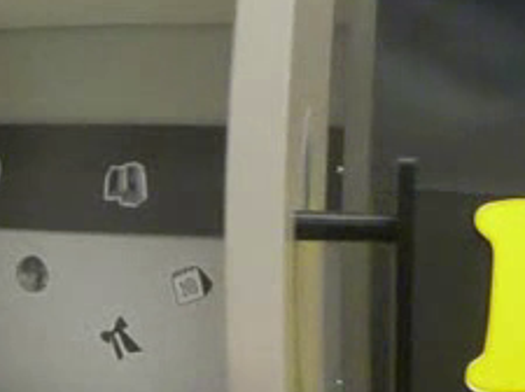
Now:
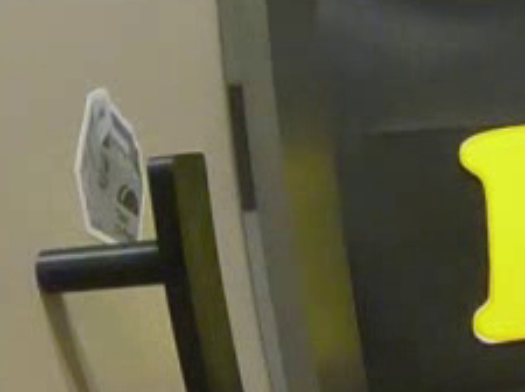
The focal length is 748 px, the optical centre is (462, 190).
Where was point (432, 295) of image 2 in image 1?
[433, 343]
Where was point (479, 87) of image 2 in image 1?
[500, 159]
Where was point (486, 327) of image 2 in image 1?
[478, 379]
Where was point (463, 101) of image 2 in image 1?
[484, 170]
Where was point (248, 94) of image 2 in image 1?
[348, 136]
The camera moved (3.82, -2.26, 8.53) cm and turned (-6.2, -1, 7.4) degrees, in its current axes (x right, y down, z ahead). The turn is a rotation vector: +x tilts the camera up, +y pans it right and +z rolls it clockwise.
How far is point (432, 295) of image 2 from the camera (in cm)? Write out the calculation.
In image 1: (433, 343)
Lens distortion: too large to triangulate
Depth by eye ≈ 102.3 cm
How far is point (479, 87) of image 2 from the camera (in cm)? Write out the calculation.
In image 1: (500, 159)
Lens distortion: too large to triangulate
Depth by eye ≈ 102.6 cm
